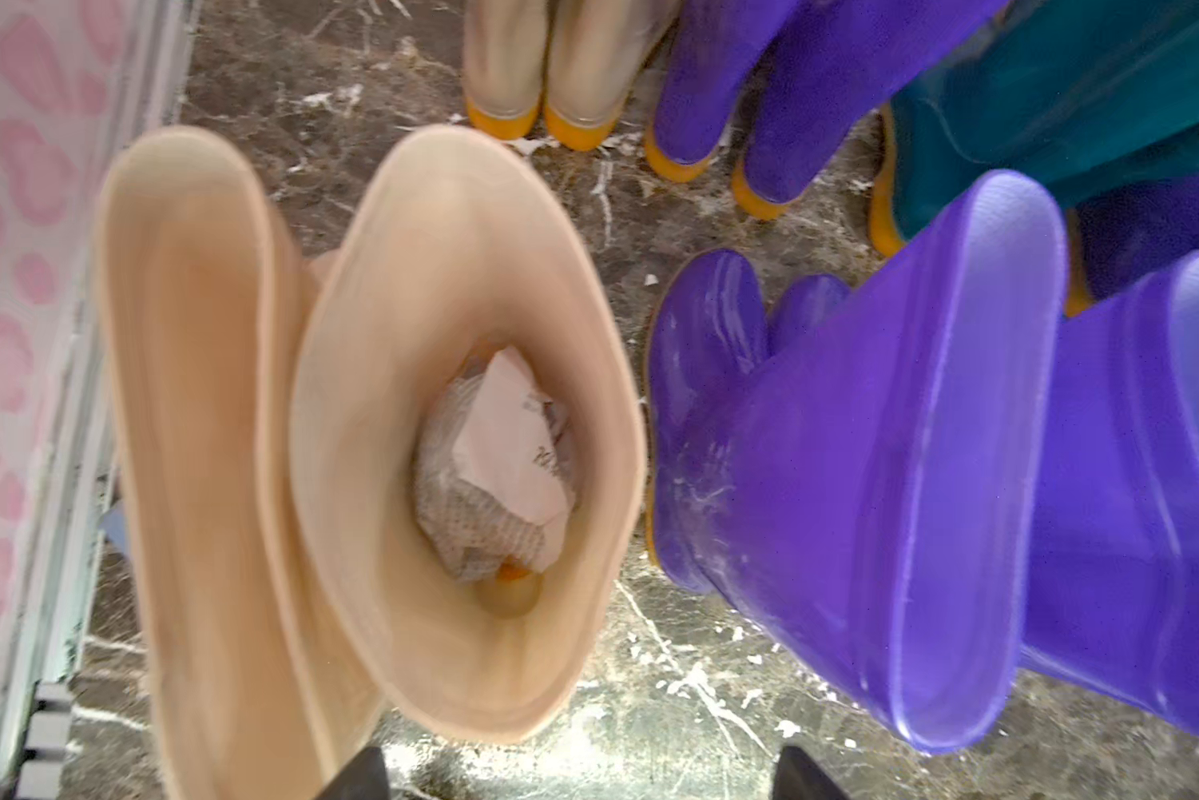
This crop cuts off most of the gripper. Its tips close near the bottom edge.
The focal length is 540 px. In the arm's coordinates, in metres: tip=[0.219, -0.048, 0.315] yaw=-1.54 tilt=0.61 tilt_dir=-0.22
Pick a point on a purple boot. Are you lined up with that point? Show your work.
Purple boot: at (1168, 622)
Where the gripper would land if lowered vertically: (548, 696)
Error right in the image ≈ 0.222 m
Error up in the image ≈ 0.010 m
Image right, in the arm's axes = (cos(yaw), sin(yaw)) = (cos(-1.54), sin(-1.54)) = (0.031, -1.000)
Image up, in the arm's axes = (-sin(yaw), cos(yaw)) = (1.000, 0.031)
Move = error right × image right + error up × image up = 0.222 × (0.031, -1.000) + 0.010 × (1.000, 0.031) = (0.017, -0.222) m
Goal = tip + move = (0.219, -0.048) + (0.017, -0.222) = (0.236, -0.270) m
Distance to move = √(0.017² + (-0.222)²) = 0.223 m
Lined up (within 0.02 m)? 0.223 ≥ 0.02, so no
